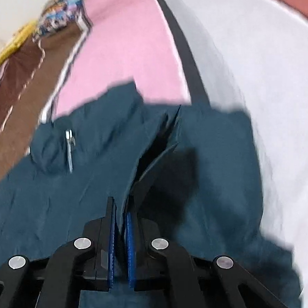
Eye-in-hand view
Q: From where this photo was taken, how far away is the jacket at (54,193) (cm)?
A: About 26.4 centimetres.
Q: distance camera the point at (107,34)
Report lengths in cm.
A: About 65.9 centimetres.
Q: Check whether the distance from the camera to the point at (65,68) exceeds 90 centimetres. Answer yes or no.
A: No.
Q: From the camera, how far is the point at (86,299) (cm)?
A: About 18.7 centimetres.
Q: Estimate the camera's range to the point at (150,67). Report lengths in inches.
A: About 16.0 inches.
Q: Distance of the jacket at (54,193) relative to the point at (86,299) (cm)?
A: About 15.1 centimetres.
